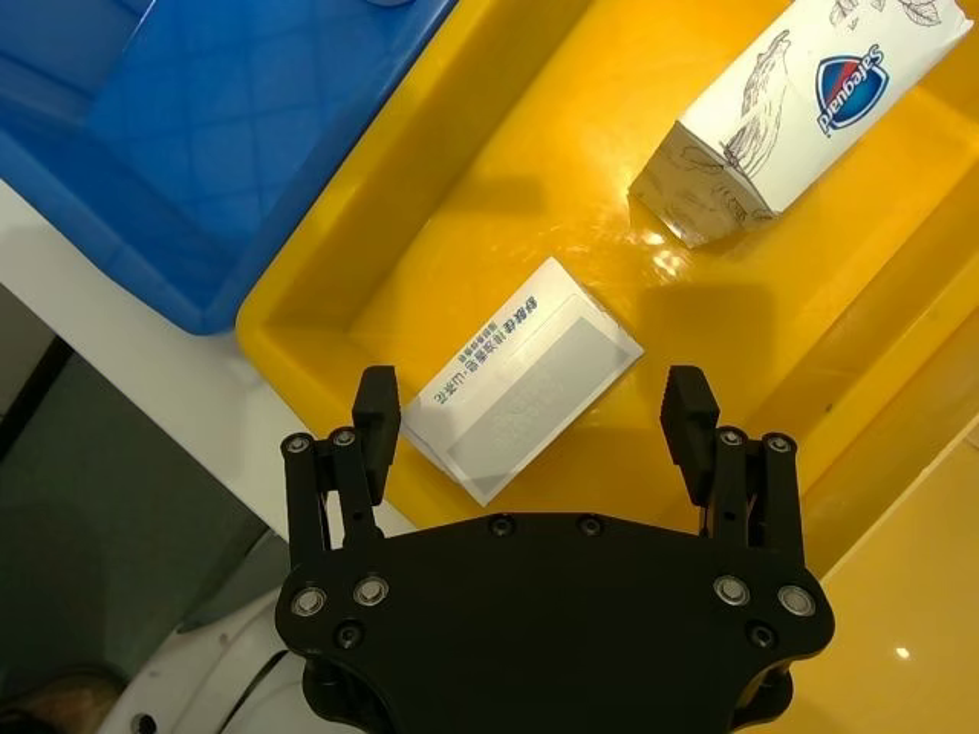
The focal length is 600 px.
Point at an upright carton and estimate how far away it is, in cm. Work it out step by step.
Pixel: (765, 115)
Opposite edges: (747, 49), (846, 151)
Apparent span = sqrt((846 - 747)^2 + (151 - 49)^2) = 142 px
Physical span ≈ 3.4 cm
Distance from the camera = focal length * physical span / apparent span = 600 * 3.4 / 142 = 14.4 cm
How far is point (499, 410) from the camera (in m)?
0.150
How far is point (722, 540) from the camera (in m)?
0.134
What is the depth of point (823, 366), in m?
0.215
